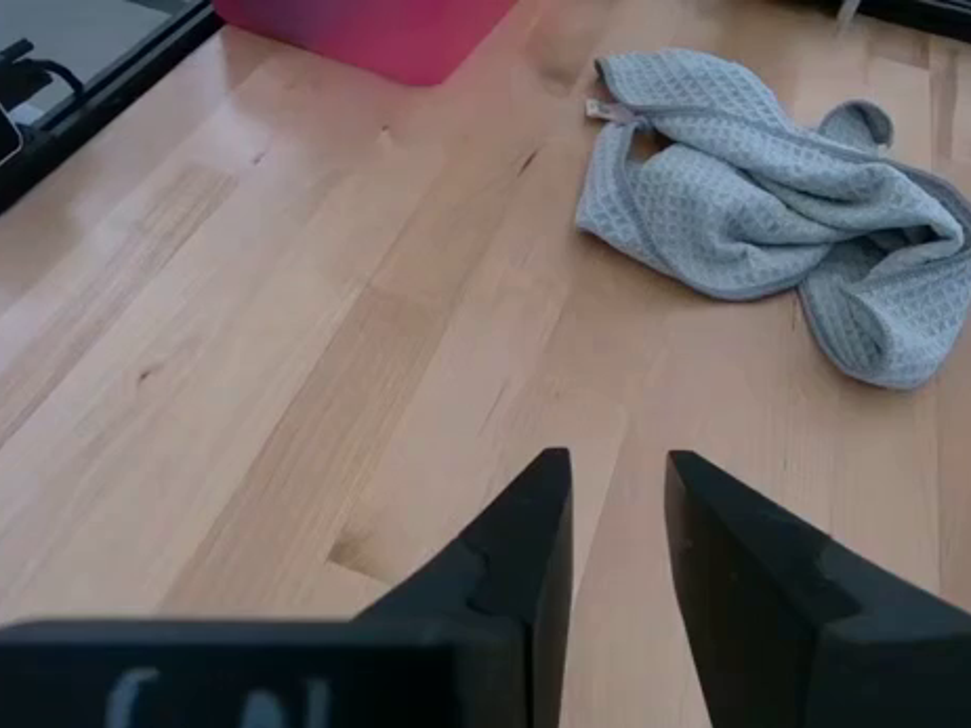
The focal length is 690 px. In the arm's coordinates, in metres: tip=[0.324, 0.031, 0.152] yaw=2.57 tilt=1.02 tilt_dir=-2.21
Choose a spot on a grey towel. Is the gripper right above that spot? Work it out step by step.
Grey towel: pixel (768, 207)
Going straight down, the gripper lands at: (517, 717)
Gap right in the picture ~ 0.118 m
Gap up in the picture ~ 0.236 m
Picture right, in the arm's axes = (cos(yaw), sin(yaw)) = (cos(2.57), sin(2.57)) = (-0.841, 0.541)
Picture up, in the arm's axes = (-sin(yaw), cos(yaw)) = (-0.541, -0.841)
Move = gap right * picture right + gap up * picture up = 0.118 * (-0.841, 0.541) + 0.236 * (-0.541, -0.841) = (-0.227, -0.135) m
New position = tip + move = (0.324, 0.031) + (-0.227, -0.135) = (0.097, -0.104) m
Distance to move = sqrt((-0.227)**2 + (-0.135)**2) = 0.264 m
Lined up (within 0.02 m)? 0.264 >= 0.02, so no
